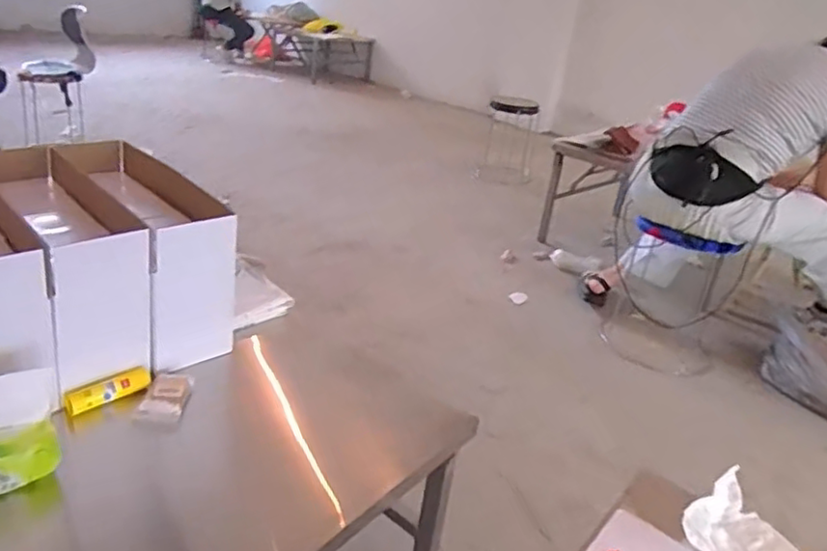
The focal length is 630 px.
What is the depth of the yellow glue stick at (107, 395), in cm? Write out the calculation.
Edges: (63, 407), (151, 374)
True span ≈ 13.1 cm
Apparent span = √((151 - 63)² + (407 - 374)²) = 94 px
Depth = focal length · true span / apparent span = 630 · 13.1 / 94 = 87.8 cm
